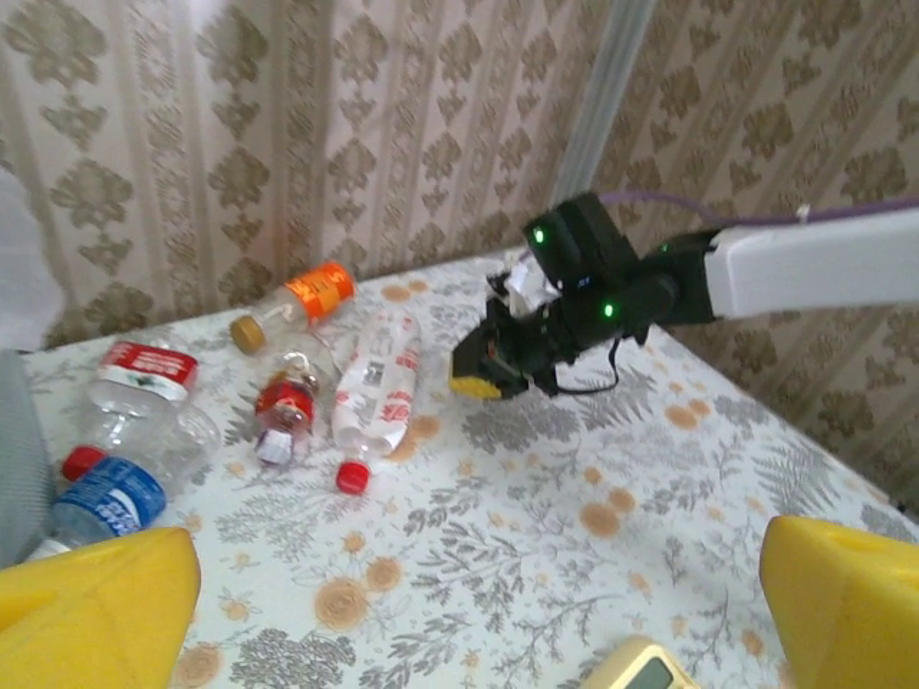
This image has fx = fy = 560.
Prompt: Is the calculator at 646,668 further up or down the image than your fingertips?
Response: down

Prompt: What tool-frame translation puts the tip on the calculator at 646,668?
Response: 13.8cm to the right, 34.0cm down, 20.8cm forward

